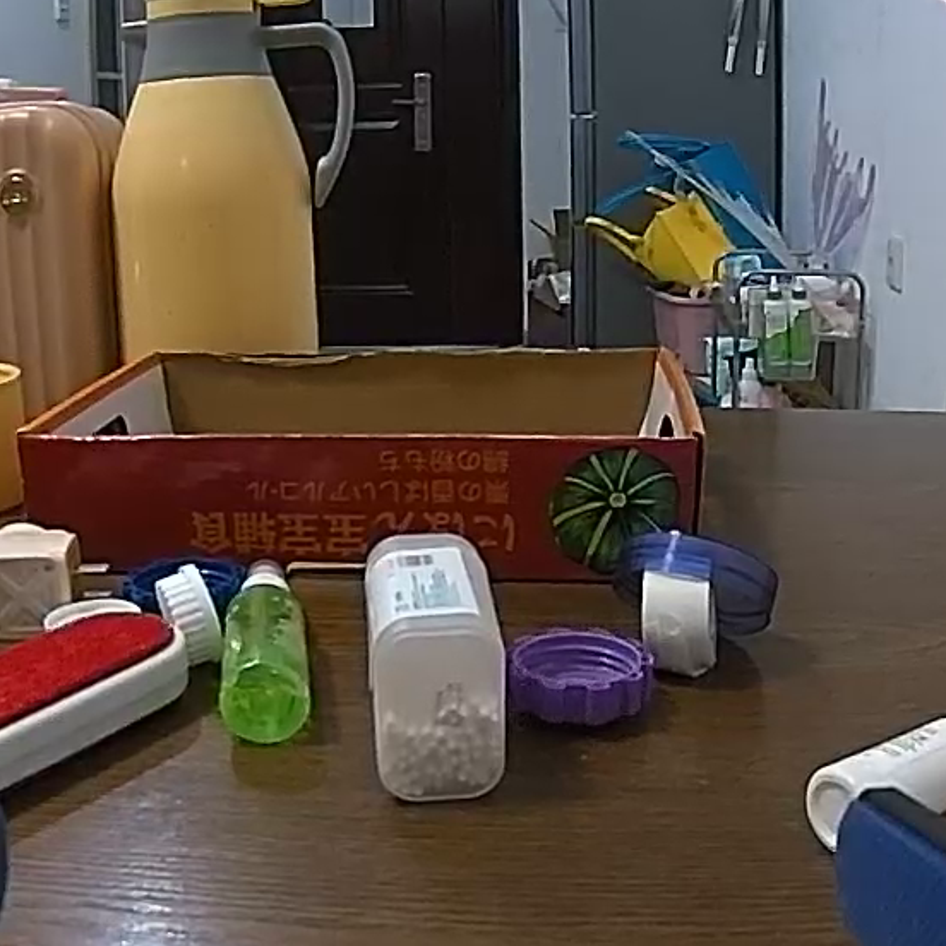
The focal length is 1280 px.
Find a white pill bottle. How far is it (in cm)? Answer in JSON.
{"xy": [436, 664], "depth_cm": 39.3}
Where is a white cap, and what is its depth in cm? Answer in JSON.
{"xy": [676, 612], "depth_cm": 47.6}
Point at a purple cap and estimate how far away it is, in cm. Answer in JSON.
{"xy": [580, 677], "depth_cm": 45.7}
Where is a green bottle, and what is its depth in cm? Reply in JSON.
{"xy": [263, 664], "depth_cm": 44.6}
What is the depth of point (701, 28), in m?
3.153
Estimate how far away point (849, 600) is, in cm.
56.7
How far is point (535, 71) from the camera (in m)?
4.872
